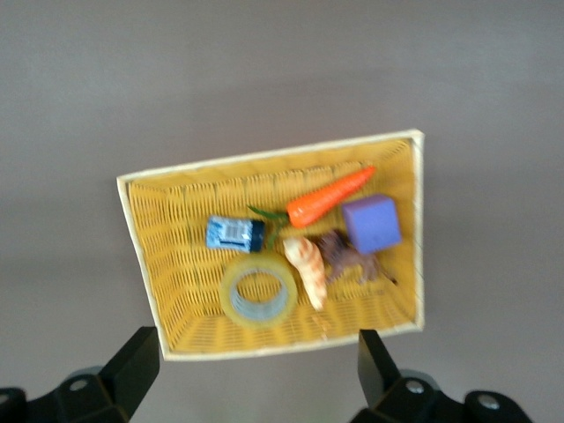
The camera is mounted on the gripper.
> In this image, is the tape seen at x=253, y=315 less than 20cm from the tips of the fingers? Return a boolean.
False
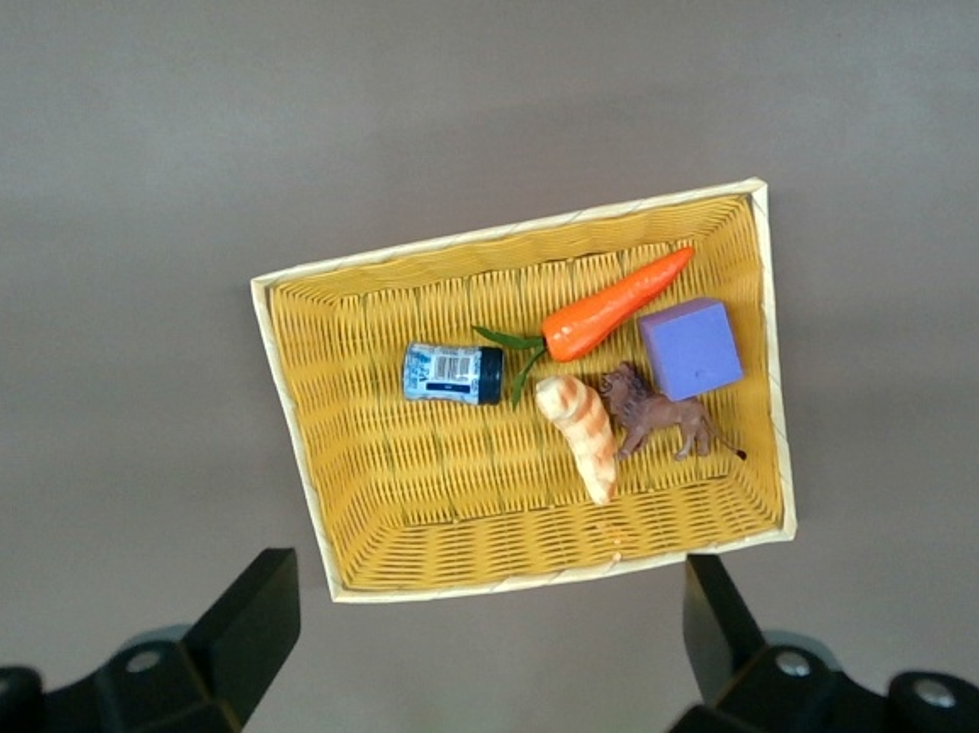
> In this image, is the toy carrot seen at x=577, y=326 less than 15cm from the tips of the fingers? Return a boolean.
False
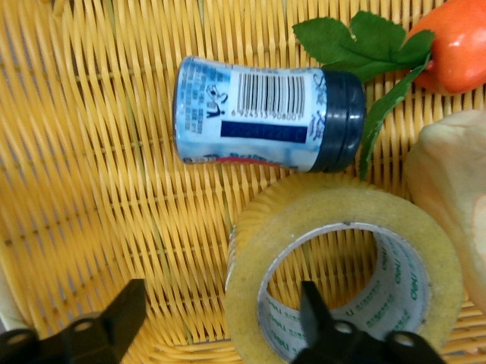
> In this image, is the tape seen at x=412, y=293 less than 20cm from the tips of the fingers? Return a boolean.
True
